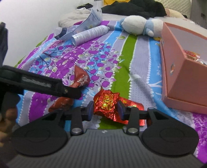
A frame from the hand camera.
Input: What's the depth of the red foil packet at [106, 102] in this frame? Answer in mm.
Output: 140 millimetres
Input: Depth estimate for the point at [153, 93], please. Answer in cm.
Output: 18.3 centimetres
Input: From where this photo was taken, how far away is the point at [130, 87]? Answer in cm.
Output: 22.6 centimetres
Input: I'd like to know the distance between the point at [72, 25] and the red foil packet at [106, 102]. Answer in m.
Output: 0.725 metres
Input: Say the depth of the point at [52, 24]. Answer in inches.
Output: 42.7 inches
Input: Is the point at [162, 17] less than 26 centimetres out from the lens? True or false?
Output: false
